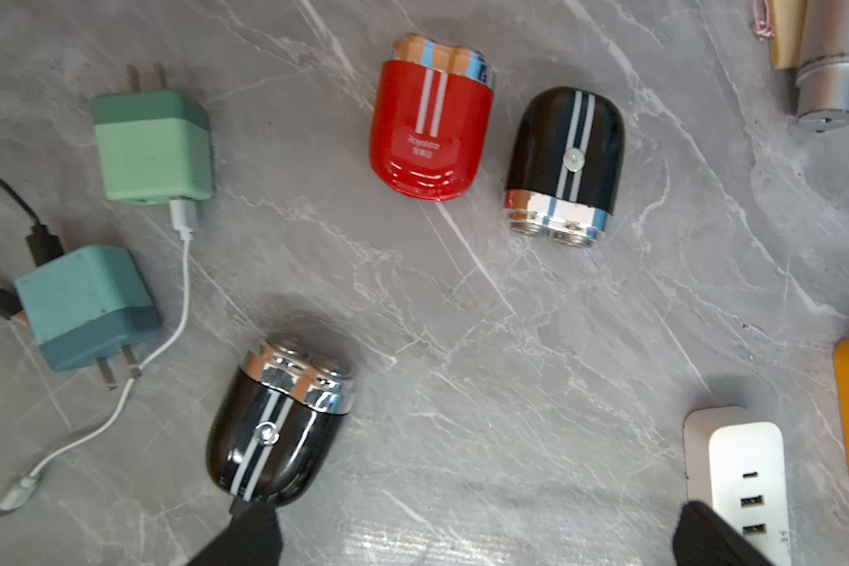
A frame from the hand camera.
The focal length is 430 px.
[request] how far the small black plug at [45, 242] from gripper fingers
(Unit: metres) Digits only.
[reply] 0.249
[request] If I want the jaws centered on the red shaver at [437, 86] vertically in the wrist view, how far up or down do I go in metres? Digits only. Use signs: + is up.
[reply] 0.072
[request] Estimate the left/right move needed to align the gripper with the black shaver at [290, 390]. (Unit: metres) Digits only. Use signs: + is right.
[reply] -0.087
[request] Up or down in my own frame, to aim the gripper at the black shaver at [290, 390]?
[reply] down
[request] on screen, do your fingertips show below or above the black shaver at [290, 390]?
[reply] below
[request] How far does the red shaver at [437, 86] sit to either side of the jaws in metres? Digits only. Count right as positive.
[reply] -0.021
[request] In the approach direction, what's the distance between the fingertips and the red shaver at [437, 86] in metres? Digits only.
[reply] 0.157
